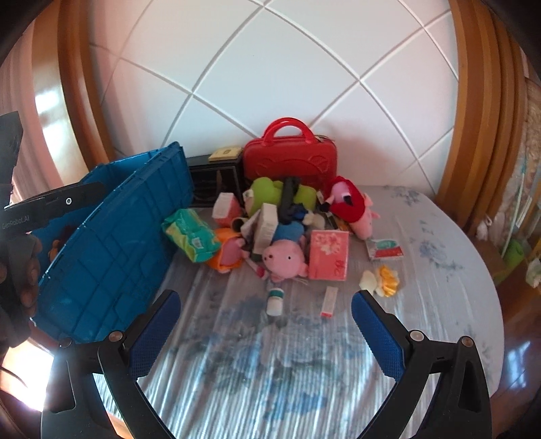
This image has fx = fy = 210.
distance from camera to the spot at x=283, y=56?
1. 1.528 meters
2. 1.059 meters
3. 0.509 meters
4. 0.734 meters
3. 0.509 meters
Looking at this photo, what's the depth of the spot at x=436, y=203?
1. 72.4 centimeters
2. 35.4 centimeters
1. 72.4 centimeters
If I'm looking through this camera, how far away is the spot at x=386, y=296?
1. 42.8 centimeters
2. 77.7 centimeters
1. 42.8 centimeters
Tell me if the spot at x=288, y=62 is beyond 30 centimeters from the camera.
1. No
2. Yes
2. Yes
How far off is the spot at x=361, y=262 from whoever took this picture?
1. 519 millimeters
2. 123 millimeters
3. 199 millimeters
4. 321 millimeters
1. 519 millimeters
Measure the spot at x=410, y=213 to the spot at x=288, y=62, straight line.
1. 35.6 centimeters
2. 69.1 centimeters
2. 69.1 centimeters
